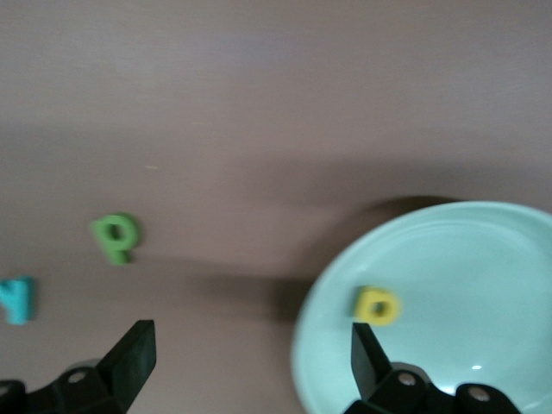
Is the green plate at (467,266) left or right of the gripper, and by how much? Roughly 5.2 in to the right.
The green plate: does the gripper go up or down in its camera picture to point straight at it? Nudge it up.
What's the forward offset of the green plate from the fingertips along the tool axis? I'd say 1.9 in.
